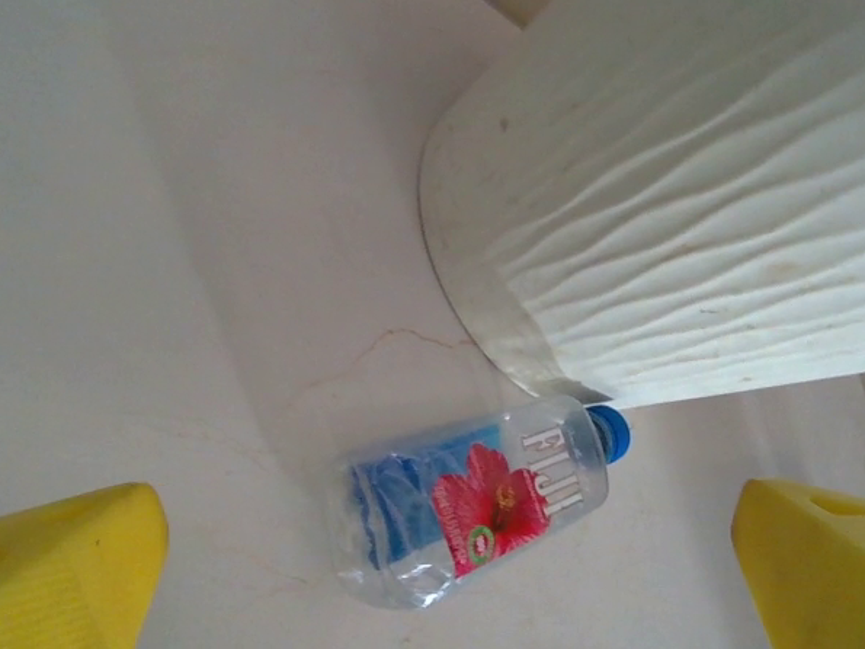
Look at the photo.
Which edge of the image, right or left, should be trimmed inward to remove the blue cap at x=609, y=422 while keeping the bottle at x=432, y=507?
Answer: Right
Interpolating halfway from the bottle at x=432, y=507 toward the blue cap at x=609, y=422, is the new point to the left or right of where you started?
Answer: Right
